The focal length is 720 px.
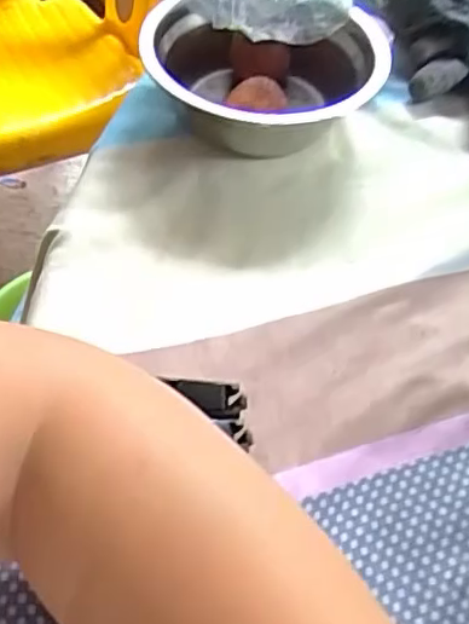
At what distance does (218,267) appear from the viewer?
1.192ft

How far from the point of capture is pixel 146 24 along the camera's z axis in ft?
1.281

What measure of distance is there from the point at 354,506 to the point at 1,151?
2.842 feet

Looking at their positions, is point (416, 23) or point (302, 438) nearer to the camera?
point (302, 438)

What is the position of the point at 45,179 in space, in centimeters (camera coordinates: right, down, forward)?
(-40.2, -28.1, 150.6)

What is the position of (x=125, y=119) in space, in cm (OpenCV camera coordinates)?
(-6.5, -11.5, 42.4)

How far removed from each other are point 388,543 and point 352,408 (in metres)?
0.057

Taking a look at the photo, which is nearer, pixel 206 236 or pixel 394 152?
pixel 206 236

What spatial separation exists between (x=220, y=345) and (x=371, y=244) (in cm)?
10.4

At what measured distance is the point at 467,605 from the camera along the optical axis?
0.280 metres

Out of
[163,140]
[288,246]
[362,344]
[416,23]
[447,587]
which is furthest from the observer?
[416,23]

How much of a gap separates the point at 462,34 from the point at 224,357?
0.915 feet

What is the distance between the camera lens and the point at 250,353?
0.329 metres

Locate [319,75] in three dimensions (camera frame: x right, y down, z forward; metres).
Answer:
(0.054, -0.149, 0.454)

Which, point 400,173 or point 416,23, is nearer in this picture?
point 400,173

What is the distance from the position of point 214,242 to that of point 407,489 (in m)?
0.152

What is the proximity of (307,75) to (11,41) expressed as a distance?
3.130 feet

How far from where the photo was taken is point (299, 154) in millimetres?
415

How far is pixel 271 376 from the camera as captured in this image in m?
0.324

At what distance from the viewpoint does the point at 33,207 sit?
1554mm

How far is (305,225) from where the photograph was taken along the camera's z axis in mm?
380

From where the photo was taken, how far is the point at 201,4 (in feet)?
1.413

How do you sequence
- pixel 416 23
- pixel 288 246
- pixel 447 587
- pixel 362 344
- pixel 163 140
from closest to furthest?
1. pixel 447 587
2. pixel 362 344
3. pixel 288 246
4. pixel 163 140
5. pixel 416 23
